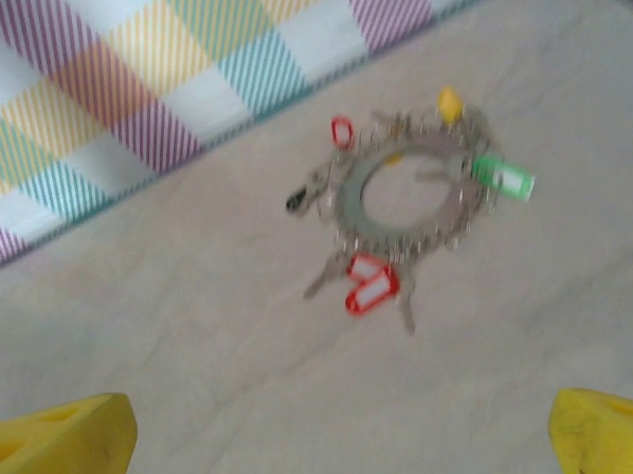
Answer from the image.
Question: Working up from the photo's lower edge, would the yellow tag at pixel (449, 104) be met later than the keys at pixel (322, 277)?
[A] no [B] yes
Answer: B

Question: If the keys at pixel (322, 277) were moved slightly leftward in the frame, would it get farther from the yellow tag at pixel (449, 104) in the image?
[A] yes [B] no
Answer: A

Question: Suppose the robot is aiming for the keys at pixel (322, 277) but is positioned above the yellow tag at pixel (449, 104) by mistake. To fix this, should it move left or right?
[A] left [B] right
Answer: A

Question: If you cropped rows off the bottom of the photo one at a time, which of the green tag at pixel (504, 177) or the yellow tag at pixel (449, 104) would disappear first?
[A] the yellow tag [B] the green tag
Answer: B

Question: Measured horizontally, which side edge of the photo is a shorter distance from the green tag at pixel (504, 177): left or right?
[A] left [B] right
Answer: B

